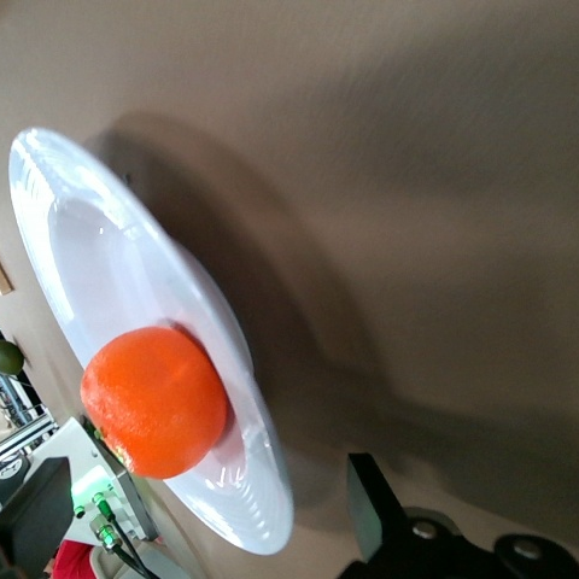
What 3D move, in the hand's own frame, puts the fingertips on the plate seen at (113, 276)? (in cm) left 6.2 / up 5.6 / forward 11.3
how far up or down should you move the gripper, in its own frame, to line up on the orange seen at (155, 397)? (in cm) up 1.0
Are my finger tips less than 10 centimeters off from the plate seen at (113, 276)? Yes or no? No
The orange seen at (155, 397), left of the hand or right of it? left
